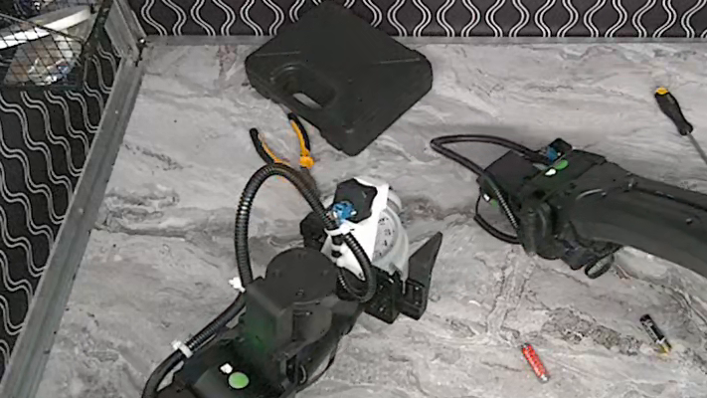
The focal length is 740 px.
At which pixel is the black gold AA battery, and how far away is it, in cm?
(662, 344), 90.1 cm
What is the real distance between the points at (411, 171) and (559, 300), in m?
0.28
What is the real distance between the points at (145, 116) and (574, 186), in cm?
74.4
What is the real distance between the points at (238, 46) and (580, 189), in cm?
74.1
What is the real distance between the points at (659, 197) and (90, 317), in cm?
72.3
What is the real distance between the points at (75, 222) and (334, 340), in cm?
59.9
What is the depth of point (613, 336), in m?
0.92
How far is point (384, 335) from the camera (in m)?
0.92
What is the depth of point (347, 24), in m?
1.22
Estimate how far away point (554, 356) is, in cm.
90.1
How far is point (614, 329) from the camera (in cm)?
92.5
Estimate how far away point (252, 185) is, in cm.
56.8
